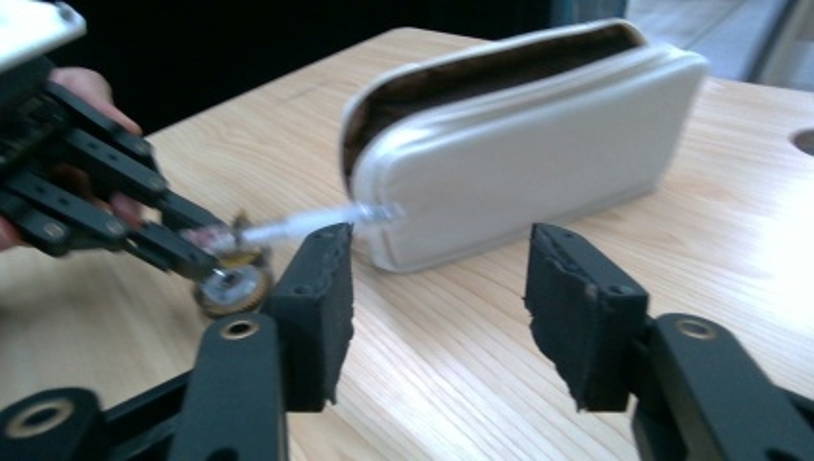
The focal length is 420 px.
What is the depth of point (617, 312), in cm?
7.0
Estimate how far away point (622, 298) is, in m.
0.069
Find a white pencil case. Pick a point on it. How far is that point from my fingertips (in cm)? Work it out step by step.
Where the fingertips would meet: at (439, 254), depth ≈ 11.2 cm
White pencil case: at (515, 133), depth ≈ 21.1 cm
Ahead = object depth − fingertip depth = 21.1 − 11.2 = 9.9 cm
Right of the fingertips ≈ 4.6 cm
Down from the fingertips ≈ -5.5 cm
Distance = √(ahead² + right² + down²) = √(9.9² + 4.6² + (-5.5)²) = 12.2 cm
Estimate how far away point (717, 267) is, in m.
0.236
